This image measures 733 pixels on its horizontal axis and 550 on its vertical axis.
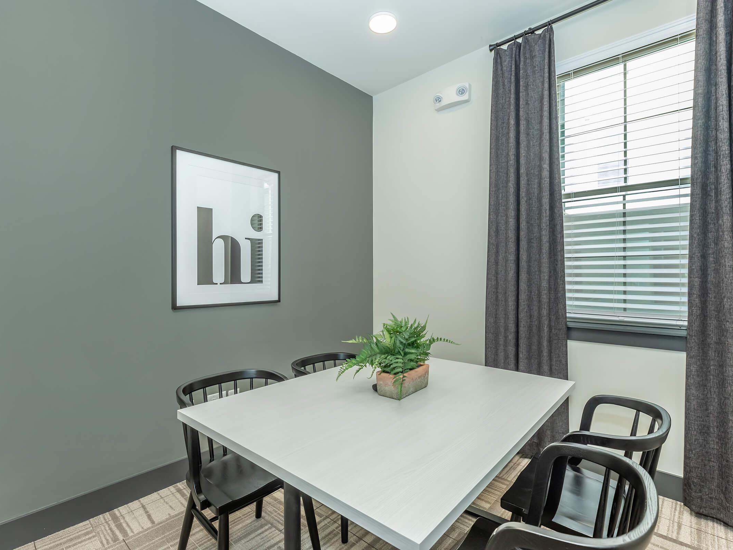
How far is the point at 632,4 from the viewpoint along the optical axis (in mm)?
2165

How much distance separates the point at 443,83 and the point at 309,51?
42.9 inches

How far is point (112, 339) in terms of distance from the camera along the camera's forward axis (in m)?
2.00

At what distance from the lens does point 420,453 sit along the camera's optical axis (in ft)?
3.47

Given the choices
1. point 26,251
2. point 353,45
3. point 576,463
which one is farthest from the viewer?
point 353,45

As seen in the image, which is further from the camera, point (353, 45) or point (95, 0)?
point (353, 45)

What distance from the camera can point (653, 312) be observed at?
2153 mm

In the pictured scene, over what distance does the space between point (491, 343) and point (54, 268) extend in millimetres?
2548

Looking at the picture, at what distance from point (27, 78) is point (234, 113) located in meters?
1.05

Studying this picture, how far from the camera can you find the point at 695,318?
1.87 meters

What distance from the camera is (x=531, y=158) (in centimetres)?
244

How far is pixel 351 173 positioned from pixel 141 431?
247 cm

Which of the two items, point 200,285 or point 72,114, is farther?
point 200,285

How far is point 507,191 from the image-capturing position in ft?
8.25

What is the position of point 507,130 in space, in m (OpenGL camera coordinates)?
(0.96, 0.98, -2.54)

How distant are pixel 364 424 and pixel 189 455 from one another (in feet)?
2.19

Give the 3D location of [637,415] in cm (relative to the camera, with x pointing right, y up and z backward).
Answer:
(98, -51, -135)

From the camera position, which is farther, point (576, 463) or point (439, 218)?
point (439, 218)

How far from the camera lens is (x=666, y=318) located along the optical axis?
2.10 metres

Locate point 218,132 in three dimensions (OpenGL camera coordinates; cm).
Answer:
(-96, 92, -243)

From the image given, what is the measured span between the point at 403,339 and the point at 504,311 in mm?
1212

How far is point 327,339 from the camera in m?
3.16

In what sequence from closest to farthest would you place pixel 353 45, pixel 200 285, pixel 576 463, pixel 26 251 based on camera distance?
pixel 576 463
pixel 26 251
pixel 200 285
pixel 353 45
